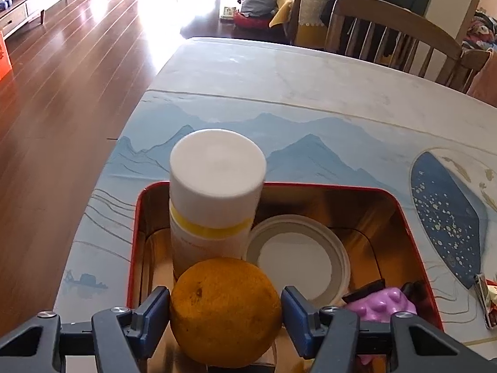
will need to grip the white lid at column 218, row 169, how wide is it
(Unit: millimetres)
41 mm
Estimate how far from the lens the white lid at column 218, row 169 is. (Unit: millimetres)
145 mm
